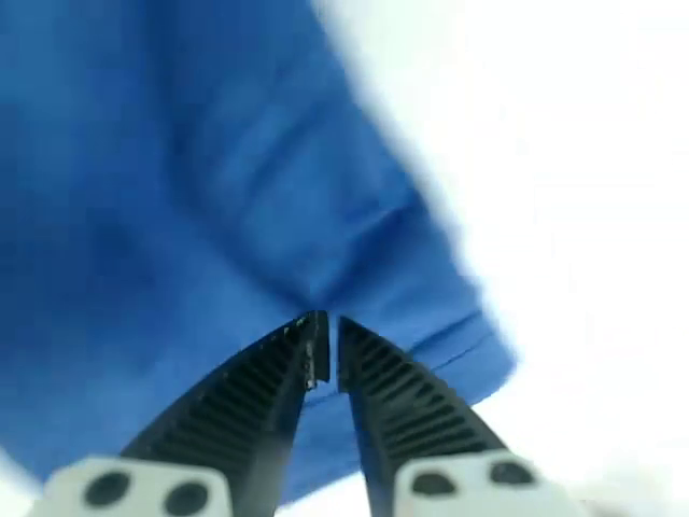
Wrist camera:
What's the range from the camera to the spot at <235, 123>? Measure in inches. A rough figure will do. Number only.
6
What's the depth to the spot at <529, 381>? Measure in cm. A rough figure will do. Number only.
19
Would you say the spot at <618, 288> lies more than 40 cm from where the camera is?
No.
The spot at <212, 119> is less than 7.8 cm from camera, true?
No.
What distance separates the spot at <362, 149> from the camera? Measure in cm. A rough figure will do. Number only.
16
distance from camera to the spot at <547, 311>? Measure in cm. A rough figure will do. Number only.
19
